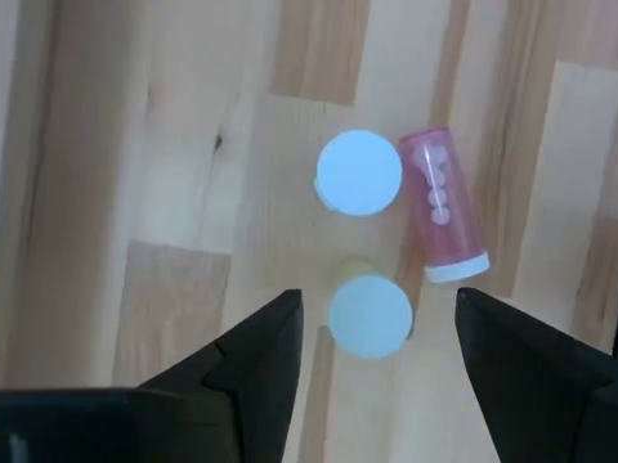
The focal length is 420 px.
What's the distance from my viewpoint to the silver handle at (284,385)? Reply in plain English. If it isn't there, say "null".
null

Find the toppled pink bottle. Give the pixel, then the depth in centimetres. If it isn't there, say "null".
(443,212), 17.6 centimeters

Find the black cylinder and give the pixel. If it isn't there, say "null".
null

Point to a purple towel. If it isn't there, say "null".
null

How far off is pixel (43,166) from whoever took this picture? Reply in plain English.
Depth: 19.1 centimeters.

